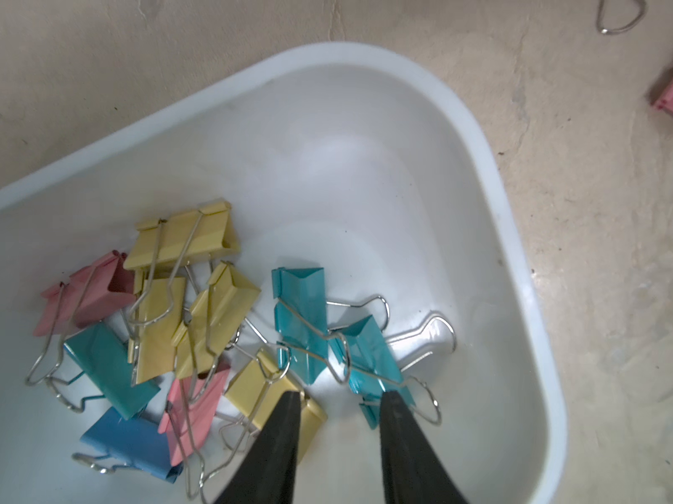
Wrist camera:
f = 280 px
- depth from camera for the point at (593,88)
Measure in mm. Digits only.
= 120
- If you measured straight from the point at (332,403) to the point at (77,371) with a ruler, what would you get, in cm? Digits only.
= 14.4
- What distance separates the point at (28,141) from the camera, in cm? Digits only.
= 14.8
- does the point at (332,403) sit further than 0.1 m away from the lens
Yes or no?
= yes
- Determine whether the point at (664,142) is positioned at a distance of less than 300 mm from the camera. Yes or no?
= yes
